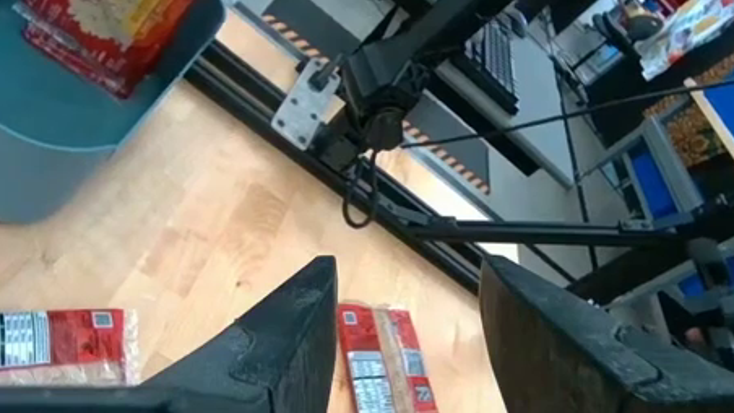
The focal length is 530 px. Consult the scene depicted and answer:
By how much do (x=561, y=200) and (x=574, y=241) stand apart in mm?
3078

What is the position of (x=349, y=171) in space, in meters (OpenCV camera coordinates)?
(-0.021, -0.043, 0.639)

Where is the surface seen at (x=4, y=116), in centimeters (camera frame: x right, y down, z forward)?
(-28.5, -7.1, 40.5)

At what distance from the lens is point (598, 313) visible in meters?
0.077

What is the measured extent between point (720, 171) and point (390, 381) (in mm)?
3591

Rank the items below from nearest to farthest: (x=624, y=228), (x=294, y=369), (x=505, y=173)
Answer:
(x=294, y=369) → (x=624, y=228) → (x=505, y=173)

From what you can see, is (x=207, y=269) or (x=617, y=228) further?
(x=617, y=228)

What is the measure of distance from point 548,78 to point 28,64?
1.136m

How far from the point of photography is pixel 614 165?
12.598 ft

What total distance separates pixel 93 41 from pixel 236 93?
16.3 cm

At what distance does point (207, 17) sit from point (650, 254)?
1.788 ft

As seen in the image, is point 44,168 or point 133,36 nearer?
point 44,168

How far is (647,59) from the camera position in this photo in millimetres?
4262

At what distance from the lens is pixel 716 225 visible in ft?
1.860

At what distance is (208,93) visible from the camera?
0.575 meters

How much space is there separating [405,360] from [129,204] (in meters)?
0.300

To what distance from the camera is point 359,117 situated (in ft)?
1.884

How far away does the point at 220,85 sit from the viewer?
1.888ft

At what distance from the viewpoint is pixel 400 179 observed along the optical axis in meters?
0.719

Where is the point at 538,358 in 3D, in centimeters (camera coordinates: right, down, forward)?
(2.5, 2.2, 7.9)

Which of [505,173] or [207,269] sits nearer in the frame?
[207,269]

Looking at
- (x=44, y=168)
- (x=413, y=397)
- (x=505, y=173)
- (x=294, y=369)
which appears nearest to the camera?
(x=294, y=369)

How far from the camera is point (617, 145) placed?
3441 millimetres
